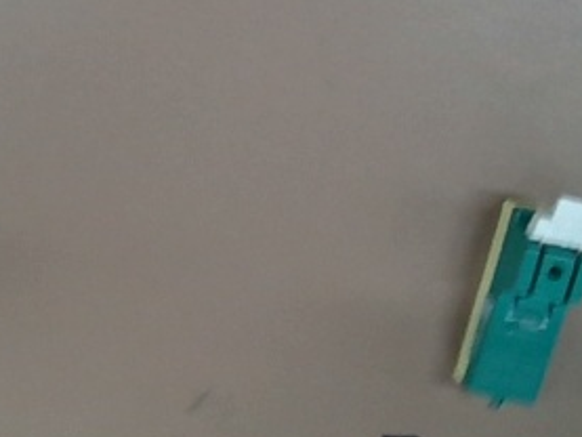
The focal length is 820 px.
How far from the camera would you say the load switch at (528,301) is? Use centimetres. Estimated at 50.9 centimetres.
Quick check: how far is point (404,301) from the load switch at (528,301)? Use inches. Roughly 3.0 inches in a straight line.
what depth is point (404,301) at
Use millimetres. Maybe 542 millimetres.
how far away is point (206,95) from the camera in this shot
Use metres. Point (206,95) sits about 0.497 metres away.
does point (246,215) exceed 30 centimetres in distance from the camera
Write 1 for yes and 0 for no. 1
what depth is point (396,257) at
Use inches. It's roughly 21.0 inches from the lens.
